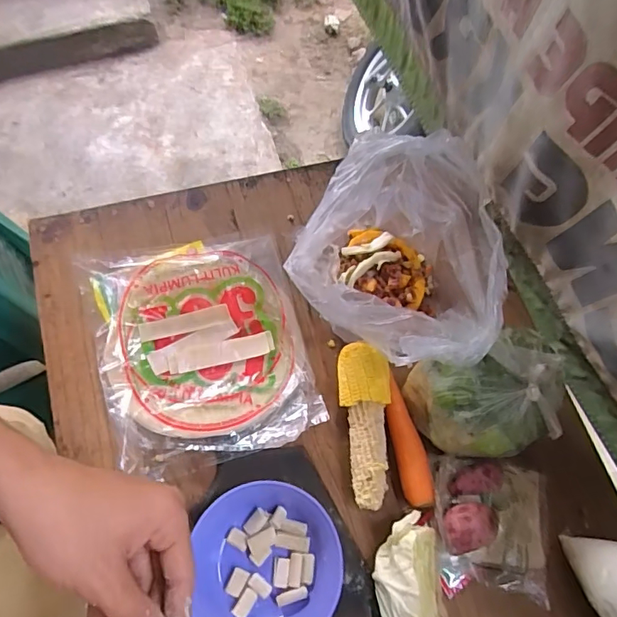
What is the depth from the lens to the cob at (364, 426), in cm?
54.3
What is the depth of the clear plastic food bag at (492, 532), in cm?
52.9
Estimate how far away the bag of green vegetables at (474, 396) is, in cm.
52.7
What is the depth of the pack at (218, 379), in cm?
57.2
